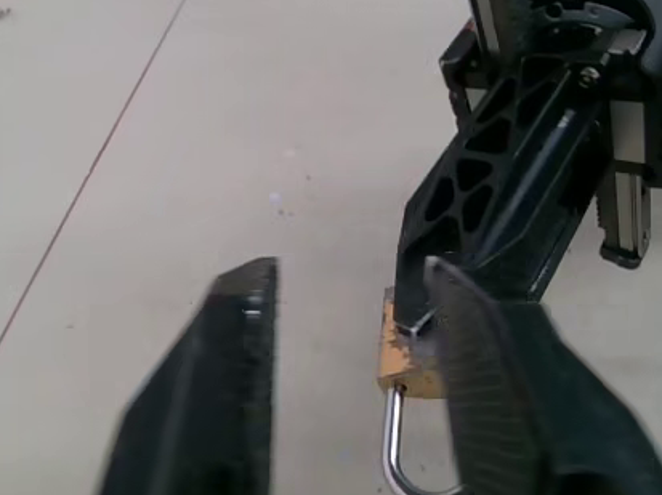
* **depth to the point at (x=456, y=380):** 0.086 m
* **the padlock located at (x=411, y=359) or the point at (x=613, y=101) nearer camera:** the padlock located at (x=411, y=359)
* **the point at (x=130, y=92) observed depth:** 0.363 m
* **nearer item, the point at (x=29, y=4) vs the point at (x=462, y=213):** the point at (x=462, y=213)
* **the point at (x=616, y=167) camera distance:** 0.157 m
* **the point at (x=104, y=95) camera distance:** 0.361 m
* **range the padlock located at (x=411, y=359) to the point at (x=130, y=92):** 0.297 m
